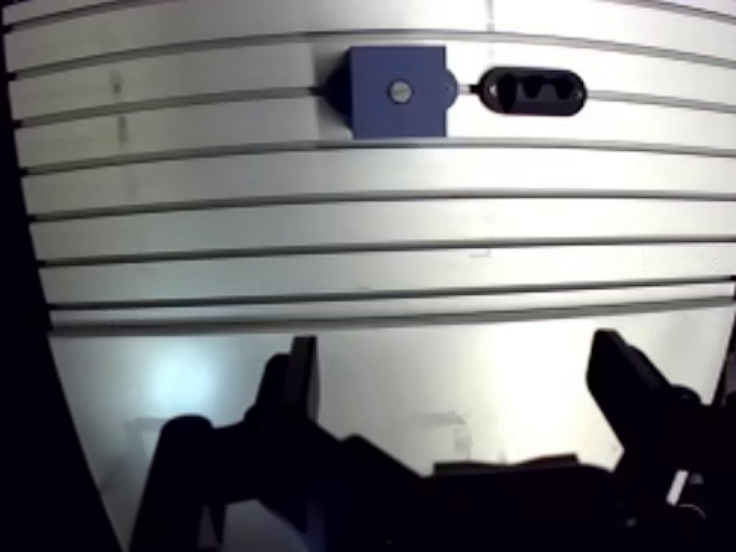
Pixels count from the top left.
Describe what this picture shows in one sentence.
A dark gripper is over a silvery, grooved surface that holds a blue square block with a round metallic piece at its center and, beside it, a black oval part.
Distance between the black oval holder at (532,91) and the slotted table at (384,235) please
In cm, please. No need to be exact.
19 centimeters
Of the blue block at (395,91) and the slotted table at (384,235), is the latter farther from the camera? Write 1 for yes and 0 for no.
1
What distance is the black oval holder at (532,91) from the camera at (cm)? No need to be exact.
46 centimeters
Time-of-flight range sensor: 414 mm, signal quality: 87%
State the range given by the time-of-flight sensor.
The time-of-flight sensor reads 414 mm.
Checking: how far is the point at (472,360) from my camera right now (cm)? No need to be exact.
58 centimeters
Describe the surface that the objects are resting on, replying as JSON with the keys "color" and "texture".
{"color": "silver", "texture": "flat with long parallel grooves"}
